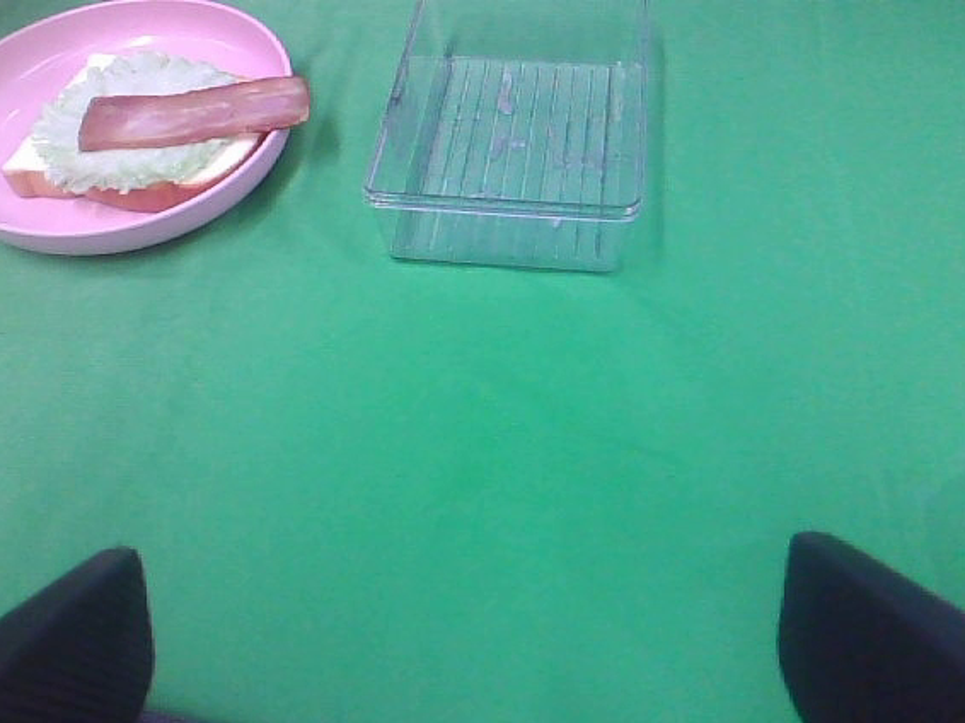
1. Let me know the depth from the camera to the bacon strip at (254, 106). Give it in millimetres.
443 mm.
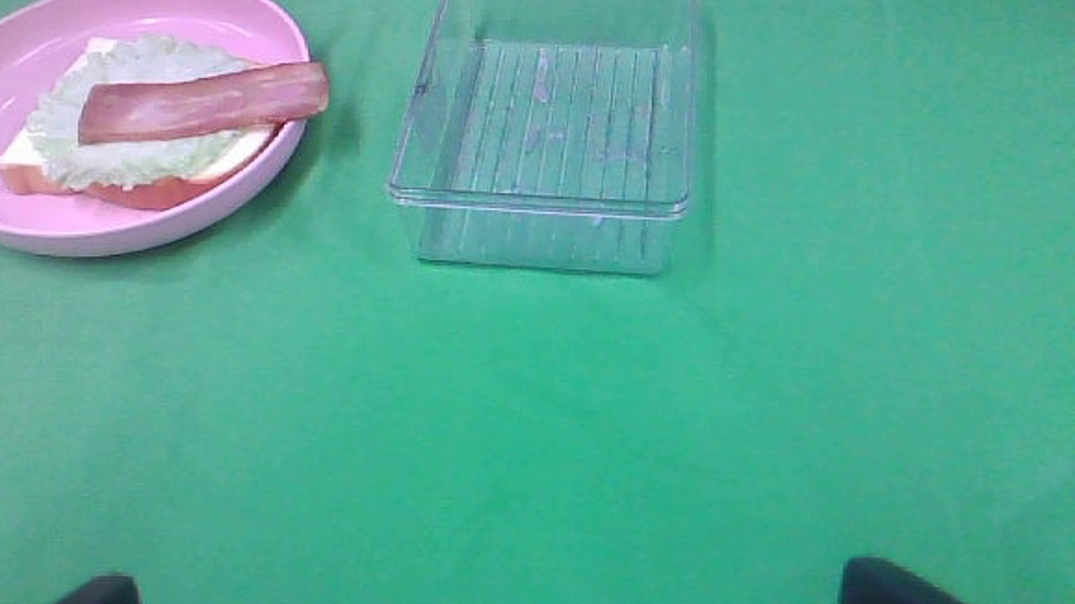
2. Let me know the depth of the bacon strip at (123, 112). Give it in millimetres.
437 mm.
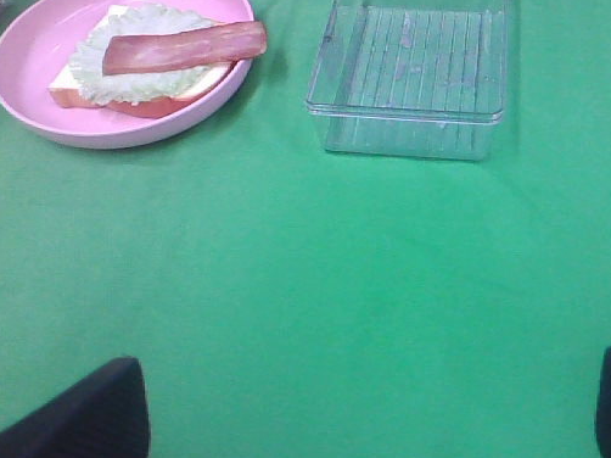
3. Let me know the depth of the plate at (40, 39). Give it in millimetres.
505 mm.
